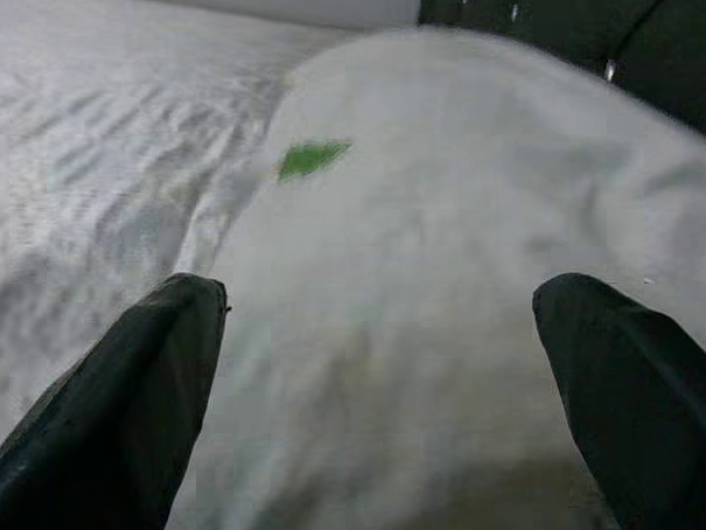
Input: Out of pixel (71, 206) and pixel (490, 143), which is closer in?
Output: Pixel (490, 143).
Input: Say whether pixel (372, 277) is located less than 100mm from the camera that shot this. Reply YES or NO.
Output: NO.
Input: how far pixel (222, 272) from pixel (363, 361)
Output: 82mm.
